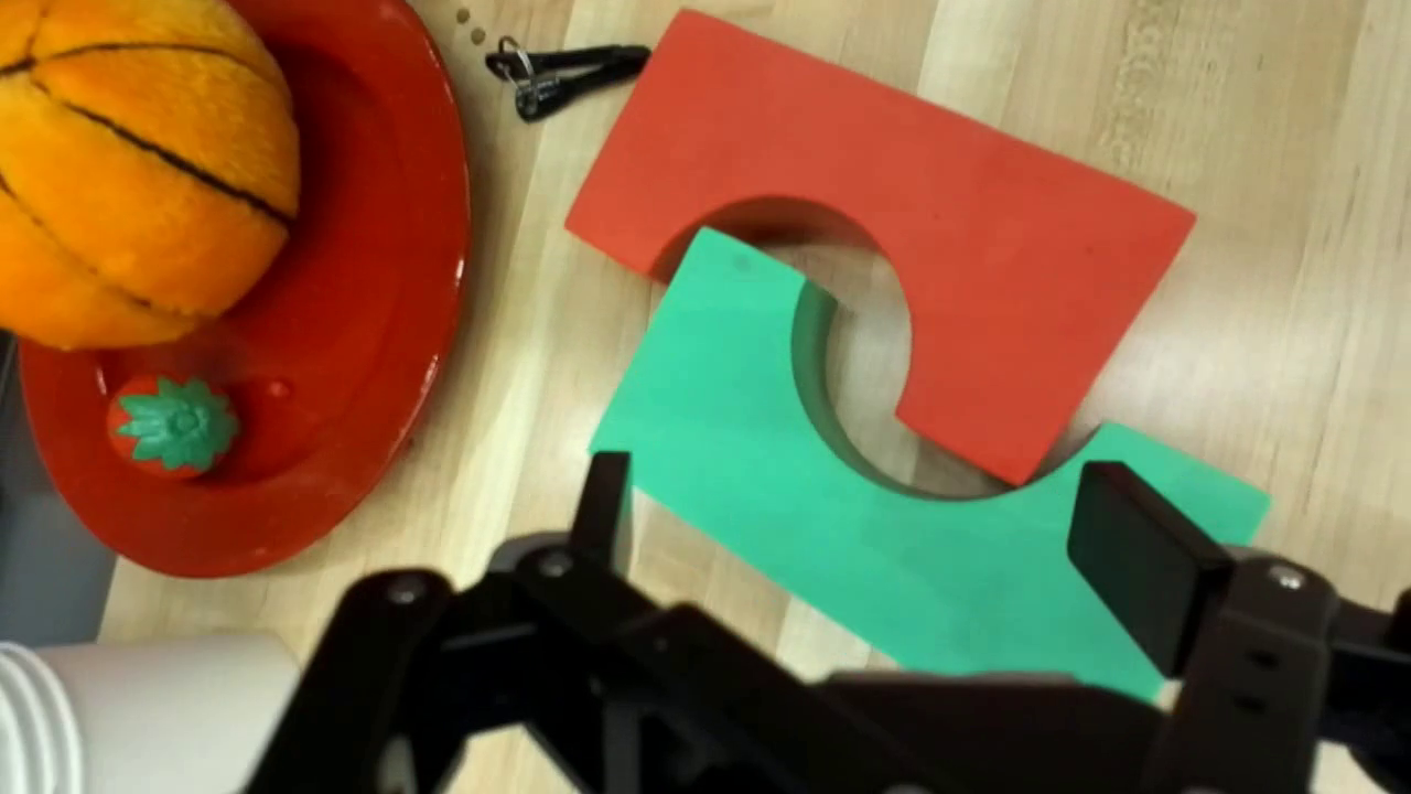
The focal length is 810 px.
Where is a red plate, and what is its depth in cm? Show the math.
Location: (332, 474)
Opposite edges: (113, 549), (431, 44)
Apparent size = sqrt((431 - 113)^2 + (549 - 44)^2) = 597 px
True size ≈ 24.4 cm
Depth = focal length * true size / apparent size = 810 * 24.4 / 597 = 33.1 cm
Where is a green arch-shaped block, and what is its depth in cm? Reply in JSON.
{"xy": [761, 452], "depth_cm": 21.3}
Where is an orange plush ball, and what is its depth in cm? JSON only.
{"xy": [143, 164], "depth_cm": 26.0}
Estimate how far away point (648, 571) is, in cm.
26.8
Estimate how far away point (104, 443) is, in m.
0.36
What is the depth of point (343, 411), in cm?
32.2
